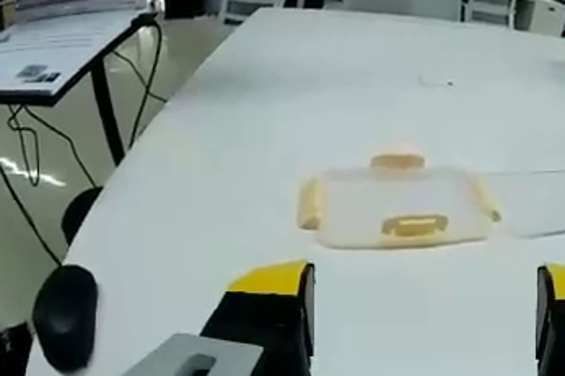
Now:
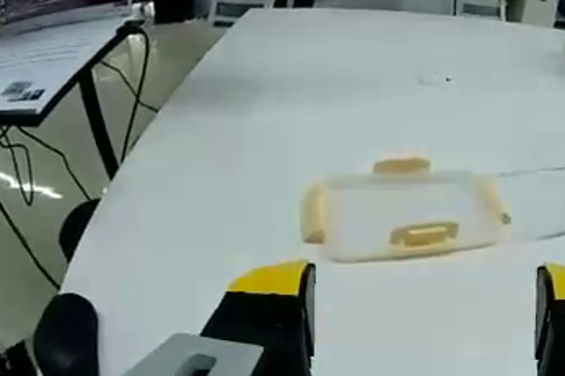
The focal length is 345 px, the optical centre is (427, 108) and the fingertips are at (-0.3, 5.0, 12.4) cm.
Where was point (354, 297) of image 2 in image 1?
[348, 283]
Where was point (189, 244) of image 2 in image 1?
[189, 230]
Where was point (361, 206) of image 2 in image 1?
[356, 197]
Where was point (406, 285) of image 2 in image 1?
[395, 273]
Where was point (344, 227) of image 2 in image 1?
[338, 216]
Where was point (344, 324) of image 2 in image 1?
[339, 310]
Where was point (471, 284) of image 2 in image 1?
[459, 275]
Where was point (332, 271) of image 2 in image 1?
[326, 256]
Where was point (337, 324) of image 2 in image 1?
[333, 309]
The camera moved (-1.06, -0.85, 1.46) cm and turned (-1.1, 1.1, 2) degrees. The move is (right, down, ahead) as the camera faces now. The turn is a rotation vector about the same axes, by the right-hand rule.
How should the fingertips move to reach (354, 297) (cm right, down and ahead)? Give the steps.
In image 1: (348, 283)
Lens distortion: too large to triangulate
Estimated depth ≈ 24.0 cm
Right of the camera ≈ -5.9 cm
Down from the camera ≈ 15.0 cm
Offset = (right, down, depth) - fingertips = (-5.9, 15.0, 24.0) - (-0.3, 5.0, 12.4) = (-5.6, 10.0, 11.6) cm
Is that point where the fingertips would close? no
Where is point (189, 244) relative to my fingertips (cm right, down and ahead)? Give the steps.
In image 1: (189, 230)
Lens distortion: too large to triangulate
Estimated depth ≈ 24.1 cm
Right of the camera ≈ -21.8 cm
Down from the camera ≈ 12.5 cm
Offset = (right, down, depth) - fingertips = (-21.8, 12.5, 24.1) - (-0.3, 5.0, 12.4) = (-21.5, 7.5, 11.7) cm
Is that point where the fingertips would close? no
